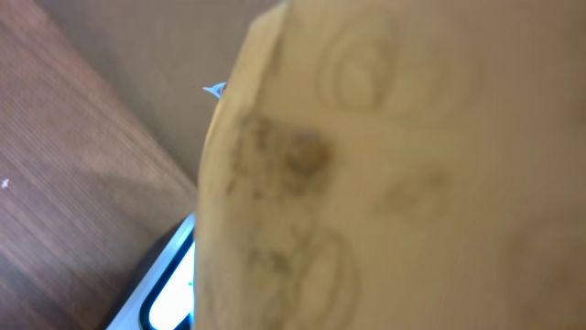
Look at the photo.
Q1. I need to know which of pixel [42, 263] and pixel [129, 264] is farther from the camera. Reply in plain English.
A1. Given pixel [42, 263] and pixel [129, 264], the farther one from the lens is pixel [129, 264].

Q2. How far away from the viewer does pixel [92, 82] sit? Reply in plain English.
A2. Pixel [92, 82] lies at roughly 30.3 centimeters from the camera.

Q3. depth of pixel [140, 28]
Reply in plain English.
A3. The depth of pixel [140, 28] is 29.7 centimeters.

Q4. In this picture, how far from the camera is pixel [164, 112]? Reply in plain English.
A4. The z-distance from the camera to pixel [164, 112] is 32.8 centimeters.

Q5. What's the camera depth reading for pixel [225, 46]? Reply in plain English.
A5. Along the camera's viewing axis, pixel [225, 46] is 26.9 centimeters out.

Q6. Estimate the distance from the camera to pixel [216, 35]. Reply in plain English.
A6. The camera depth at pixel [216, 35] is 26.7 centimeters.

